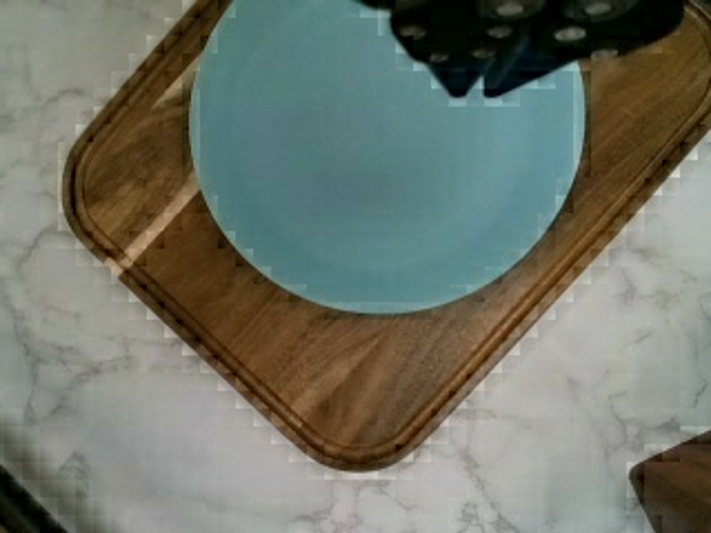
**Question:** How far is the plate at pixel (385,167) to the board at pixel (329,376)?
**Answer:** 0.146 m.

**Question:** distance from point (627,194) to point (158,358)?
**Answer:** 0.336 m.

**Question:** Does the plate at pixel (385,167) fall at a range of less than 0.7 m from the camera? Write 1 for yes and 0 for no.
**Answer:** 1

